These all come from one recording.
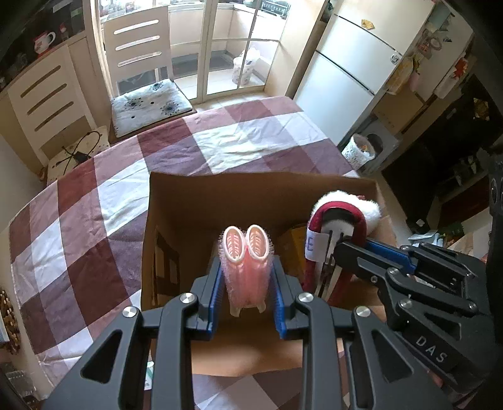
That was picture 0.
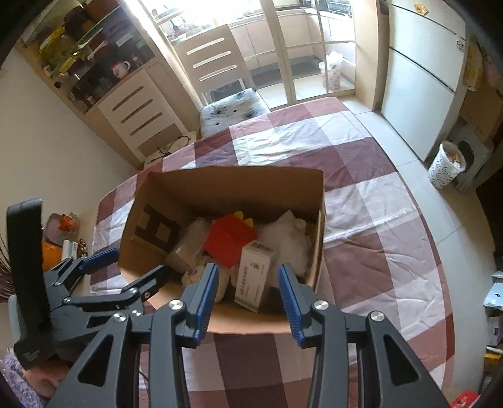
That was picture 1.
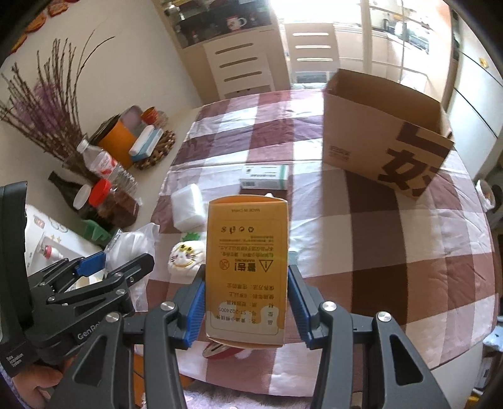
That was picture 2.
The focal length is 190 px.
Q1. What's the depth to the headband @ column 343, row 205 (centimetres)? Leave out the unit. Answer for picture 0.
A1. 12.3

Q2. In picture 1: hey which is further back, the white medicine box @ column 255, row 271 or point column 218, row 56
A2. point column 218, row 56

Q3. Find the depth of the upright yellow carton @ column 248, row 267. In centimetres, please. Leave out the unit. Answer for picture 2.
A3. 9.7

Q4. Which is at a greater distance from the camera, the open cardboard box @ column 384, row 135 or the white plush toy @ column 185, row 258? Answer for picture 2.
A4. white plush toy

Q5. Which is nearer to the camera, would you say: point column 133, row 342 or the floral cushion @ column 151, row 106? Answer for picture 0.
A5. point column 133, row 342

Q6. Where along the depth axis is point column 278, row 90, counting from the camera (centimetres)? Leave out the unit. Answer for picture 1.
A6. 153.5

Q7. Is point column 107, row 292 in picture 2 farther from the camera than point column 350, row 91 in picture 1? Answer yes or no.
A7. no

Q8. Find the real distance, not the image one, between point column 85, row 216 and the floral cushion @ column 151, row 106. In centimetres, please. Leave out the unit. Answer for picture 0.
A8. 74.8

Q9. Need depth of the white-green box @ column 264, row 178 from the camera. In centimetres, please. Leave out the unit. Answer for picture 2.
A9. 35.3

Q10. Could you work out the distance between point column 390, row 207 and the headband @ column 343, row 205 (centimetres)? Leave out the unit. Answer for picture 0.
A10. 185.1

